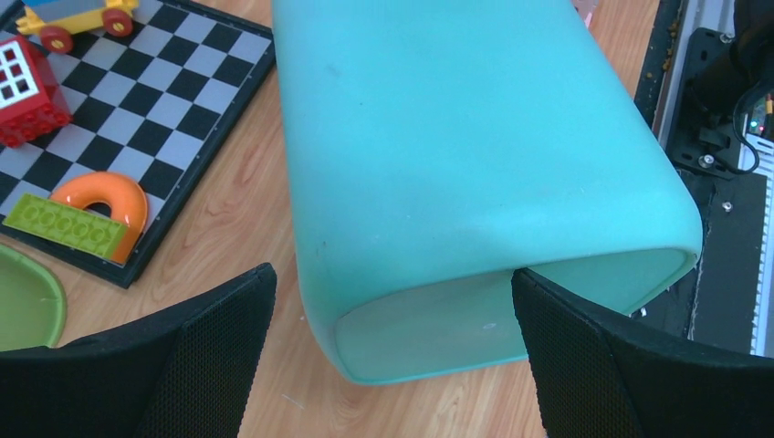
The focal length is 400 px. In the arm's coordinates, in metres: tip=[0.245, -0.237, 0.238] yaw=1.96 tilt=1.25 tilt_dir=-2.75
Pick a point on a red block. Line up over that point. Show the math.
Red block: pixel (33, 105)
Where the gripper would land: (392, 272)
Error right in the image ≈ -0.351 m
Error up in the image ≈ 0.199 m
Image right, in the arm's axes = (cos(yaw), sin(yaw)) = (cos(1.96), sin(1.96)) = (-0.379, 0.925)
Image up, in the arm's axes = (-sin(yaw), cos(yaw)) = (-0.925, -0.379)
Move = error right * image right + error up * image up = -0.351 * (-0.379, 0.925) + 0.199 * (-0.925, -0.379) = (-0.051, -0.400) m
New position = tip + move = (0.245, -0.237) + (-0.051, -0.400) = (0.194, -0.637) m
Distance to move = sqrt((-0.051)^2 + (-0.400)^2) = 0.403 m
Lined up before the move (within 0.02 m)? 0.403 >= 0.02, so no
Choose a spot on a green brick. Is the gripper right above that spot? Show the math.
Green brick: pixel (44, 218)
Where the gripper would land: (392, 272)
Error right in the image ≈ -0.308 m
Error up in the image ≈ 0.086 m
Image right, in the arm's axes = (cos(yaw), sin(yaw)) = (cos(1.96), sin(1.96)) = (-0.379, 0.925)
Image up, in the arm's axes = (-sin(yaw), cos(yaw)) = (-0.925, -0.379)
Move = error right * image right + error up * image up = -0.308 * (-0.379, 0.925) + 0.086 * (-0.925, -0.379) = (0.037, -0.317) m
New position = tip + move = (0.245, -0.237) + (0.037, -0.317) = (0.282, -0.554) m
Distance to move = sqrt(0.037^2 + (-0.317)^2) = 0.319 m
Lined up (within 0.02 m)? 0.319 >= 0.02, so no
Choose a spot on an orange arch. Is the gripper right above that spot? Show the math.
Orange arch: pixel (100, 187)
Where the gripper would land: (392, 272)
Error right in the image ≈ -0.279 m
Error up in the image ≈ 0.124 m
Image right, in the arm's axes = (cos(yaw), sin(yaw)) = (cos(1.96), sin(1.96)) = (-0.379, 0.925)
Image up, in the arm's axes = (-sin(yaw), cos(yaw)) = (-0.925, -0.379)
Move = error right * image right + error up * image up = -0.279 * (-0.379, 0.925) + 0.124 * (-0.925, -0.379) = (-0.009, -0.305) m
New position = tip + move = (0.245, -0.237) + (-0.009, -0.305) = (0.236, -0.542) m
Distance to move = sqrt((-0.009)^2 + (-0.305)^2) = 0.305 m
Lined up (within 0.02 m)? 0.305 >= 0.02, so no
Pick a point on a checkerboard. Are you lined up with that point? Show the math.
Checkerboard: pixel (160, 86)
Where the gripper would land: (392, 272)
Error right in the image ≈ -0.259 m
Error up in the image ≈ 0.251 m
Image right, in the arm's axes = (cos(yaw), sin(yaw)) = (cos(1.96), sin(1.96)) = (-0.379, 0.925)
Image up, in the arm's axes = (-sin(yaw), cos(yaw)) = (-0.925, -0.379)
Move = error right * image right + error up * image up = -0.259 * (-0.379, 0.925) + 0.251 * (-0.925, -0.379) = (-0.134, -0.335) m
New position = tip + move = (0.245, -0.237) + (-0.134, -0.335) = (0.111, -0.572) m
Distance to move = sqrt((-0.134)^2 + (-0.335)^2) = 0.361 m
Lined up (within 0.02 m)? 0.361 >= 0.02, so no
